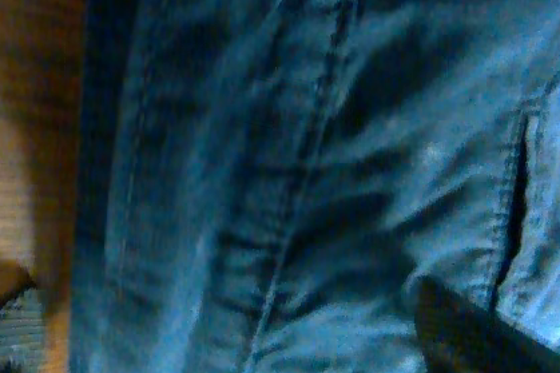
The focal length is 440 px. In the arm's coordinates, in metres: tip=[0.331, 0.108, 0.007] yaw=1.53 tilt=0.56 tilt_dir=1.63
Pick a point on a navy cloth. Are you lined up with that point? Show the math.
Navy cloth: pixel (370, 107)
Where the gripper would land: (223, 296)
Offset right in the picture ≈ 0.045 m
Offset up in the picture ≈ 0.036 m
Picture right, in the arm's axes = (cos(yaw), sin(yaw)) = (cos(1.53), sin(1.53)) = (0.041, 0.999)
Picture up, in the arm's axes = (-sin(yaw), cos(yaw)) = (-0.999, 0.041)
Move = offset right * picture right + offset up * picture up = 0.045 * (0.041, 0.999) + 0.036 * (-0.999, 0.041) = (-0.034, 0.046) m
New position = tip + move = (0.331, 0.108) + (-0.034, 0.046) = (0.297, 0.154) m
Length of the move = sqrt((-0.034)^2 + 0.046^2) = 0.057 m
Lined up (within 0.02 m)? 0.057 >= 0.02, so no
